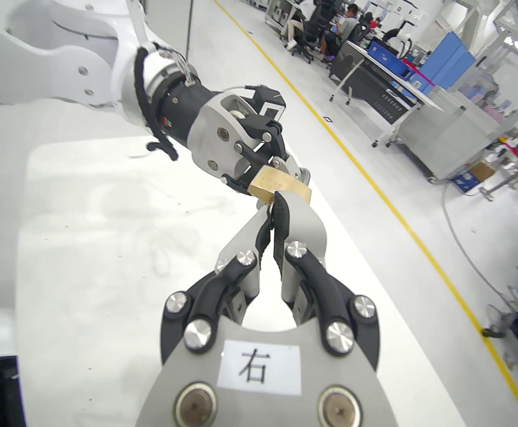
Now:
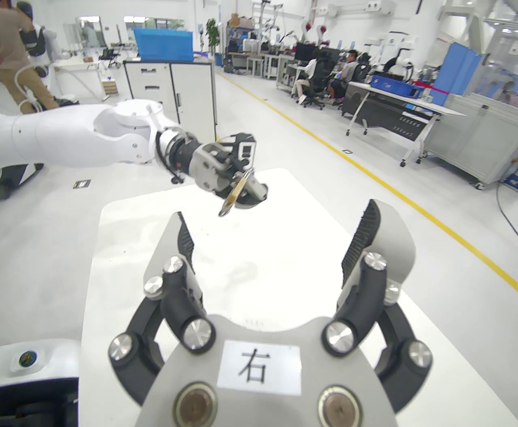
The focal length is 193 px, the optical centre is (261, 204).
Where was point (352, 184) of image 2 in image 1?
[326, 155]
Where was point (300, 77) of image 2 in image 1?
[294, 17]
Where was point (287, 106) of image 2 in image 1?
[273, 49]
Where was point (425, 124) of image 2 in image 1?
[406, 110]
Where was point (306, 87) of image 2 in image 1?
[299, 32]
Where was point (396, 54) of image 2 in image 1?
[399, 26]
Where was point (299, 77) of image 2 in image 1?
[294, 16]
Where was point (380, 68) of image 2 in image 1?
[380, 36]
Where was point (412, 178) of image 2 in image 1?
[378, 161]
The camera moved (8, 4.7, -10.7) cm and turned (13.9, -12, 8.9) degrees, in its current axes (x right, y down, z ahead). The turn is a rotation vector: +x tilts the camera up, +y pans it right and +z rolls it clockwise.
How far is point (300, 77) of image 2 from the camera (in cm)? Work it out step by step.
Same point in image 1: (294, 17)
Lens distortion: too large to triangulate
Estimated depth ≈ 464.1 cm
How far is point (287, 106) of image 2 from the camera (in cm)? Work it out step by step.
Same point in image 1: (273, 49)
Lens distortion: too large to triangulate
Estimated depth ≈ 405.8 cm
